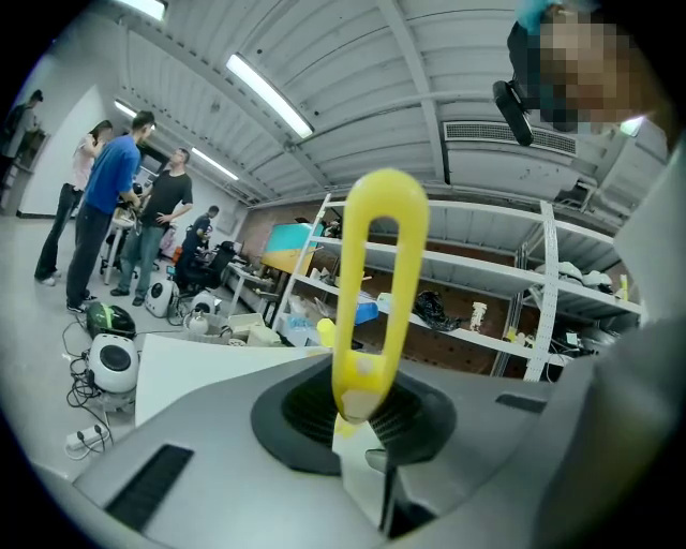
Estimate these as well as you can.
point (399, 138) distance to camera: 1.57 m
point (490, 318)/point (197, 273) farther from lens: point (197, 273)
the loop handle at (374, 281) / point (399, 138) distance: 1.76 m
the loop handle at (374, 281) depth (from camera): 1.85 m
distance between point (358, 162) and point (197, 273): 3.04 m
depth at point (255, 211): 4.59 m
line length point (304, 139) to point (490, 318): 3.22 m
